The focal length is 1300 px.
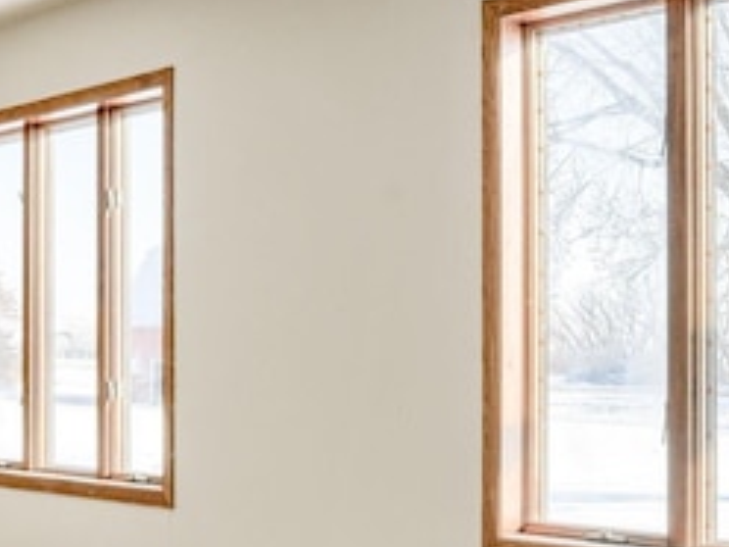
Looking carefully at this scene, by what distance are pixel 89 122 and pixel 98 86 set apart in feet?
0.94

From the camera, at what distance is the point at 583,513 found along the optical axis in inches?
157

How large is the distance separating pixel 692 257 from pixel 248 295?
1712 mm

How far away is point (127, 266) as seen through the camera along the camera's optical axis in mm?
5527

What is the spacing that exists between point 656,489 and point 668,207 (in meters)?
0.82

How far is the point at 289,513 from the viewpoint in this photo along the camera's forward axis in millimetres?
4615

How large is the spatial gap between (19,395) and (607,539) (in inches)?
127

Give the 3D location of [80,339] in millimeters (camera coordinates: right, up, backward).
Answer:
(-1271, -297, -5774)

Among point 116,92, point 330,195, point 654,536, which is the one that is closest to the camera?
point 654,536

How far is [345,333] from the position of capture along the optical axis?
448 cm

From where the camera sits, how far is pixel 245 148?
16.0 ft

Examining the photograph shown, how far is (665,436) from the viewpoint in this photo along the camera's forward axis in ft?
12.5

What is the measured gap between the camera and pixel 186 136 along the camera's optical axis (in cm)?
511

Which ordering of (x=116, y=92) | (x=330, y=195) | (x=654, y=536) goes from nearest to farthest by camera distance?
1. (x=654, y=536)
2. (x=330, y=195)
3. (x=116, y=92)

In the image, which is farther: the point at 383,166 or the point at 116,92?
the point at 116,92

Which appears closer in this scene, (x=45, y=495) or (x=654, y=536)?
(x=654, y=536)

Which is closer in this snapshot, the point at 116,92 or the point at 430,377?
the point at 430,377

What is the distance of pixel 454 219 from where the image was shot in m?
4.18

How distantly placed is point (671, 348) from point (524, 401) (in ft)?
1.70

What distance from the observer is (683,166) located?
3828 mm

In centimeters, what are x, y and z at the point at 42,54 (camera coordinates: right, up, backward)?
(-144, 97, -583)

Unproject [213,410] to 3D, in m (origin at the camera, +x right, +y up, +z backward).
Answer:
(-0.58, -0.52, -4.93)

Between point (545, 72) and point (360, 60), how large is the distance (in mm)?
674
